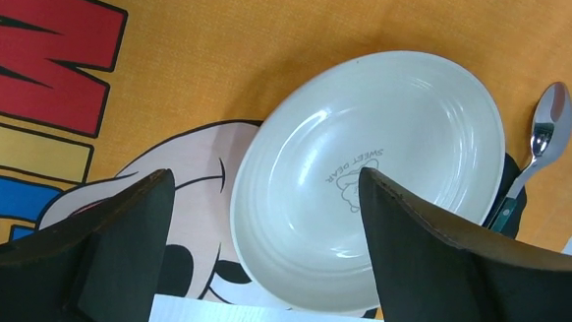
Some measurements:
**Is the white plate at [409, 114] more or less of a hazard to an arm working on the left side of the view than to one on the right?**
less

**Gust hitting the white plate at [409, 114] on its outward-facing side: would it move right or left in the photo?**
left

